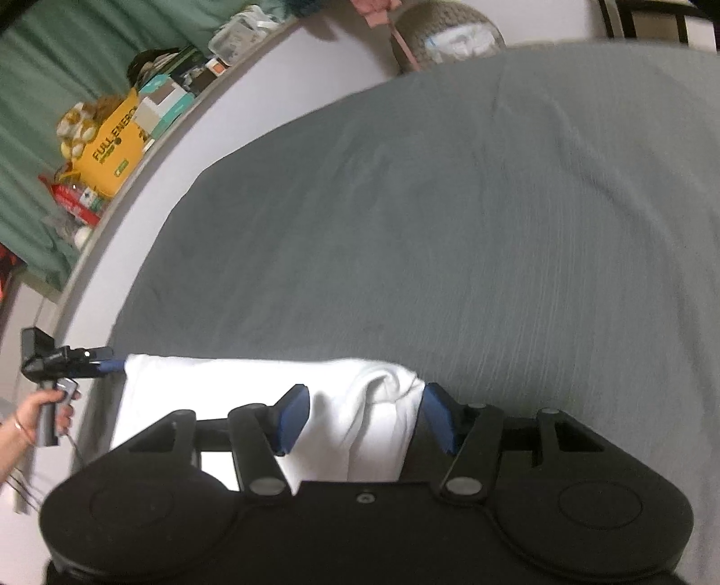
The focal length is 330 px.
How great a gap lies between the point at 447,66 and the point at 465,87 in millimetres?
70

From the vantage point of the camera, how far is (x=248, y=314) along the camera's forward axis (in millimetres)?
303

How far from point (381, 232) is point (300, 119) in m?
0.355

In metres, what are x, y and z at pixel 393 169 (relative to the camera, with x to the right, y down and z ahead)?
(0.024, -0.123, 0.274)

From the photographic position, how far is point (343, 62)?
3.651ft

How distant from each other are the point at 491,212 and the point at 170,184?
2.614 ft

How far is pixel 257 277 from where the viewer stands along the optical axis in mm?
324

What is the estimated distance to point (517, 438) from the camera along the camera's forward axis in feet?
0.265

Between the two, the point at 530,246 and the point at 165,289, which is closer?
the point at 530,246

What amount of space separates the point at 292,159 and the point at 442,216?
0.276 meters

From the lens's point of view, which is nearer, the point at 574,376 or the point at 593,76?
the point at 574,376

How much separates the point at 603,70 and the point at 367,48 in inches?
56.19

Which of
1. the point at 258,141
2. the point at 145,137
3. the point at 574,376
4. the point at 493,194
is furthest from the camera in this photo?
the point at 145,137

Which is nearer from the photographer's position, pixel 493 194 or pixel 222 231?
pixel 493 194

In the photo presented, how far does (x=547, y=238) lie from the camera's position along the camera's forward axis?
16.9 cm

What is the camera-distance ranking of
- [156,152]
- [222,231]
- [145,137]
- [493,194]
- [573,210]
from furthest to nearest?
[145,137]
[156,152]
[222,231]
[493,194]
[573,210]

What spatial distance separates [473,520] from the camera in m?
0.050

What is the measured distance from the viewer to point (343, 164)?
327 mm

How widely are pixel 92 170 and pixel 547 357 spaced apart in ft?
4.180

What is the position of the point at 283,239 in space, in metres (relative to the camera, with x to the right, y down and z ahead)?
(-0.083, -0.072, 0.325)

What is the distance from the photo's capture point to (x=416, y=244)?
222 mm

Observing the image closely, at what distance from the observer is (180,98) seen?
2.826 feet

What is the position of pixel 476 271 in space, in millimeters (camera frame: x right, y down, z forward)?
(64, -23, 187)
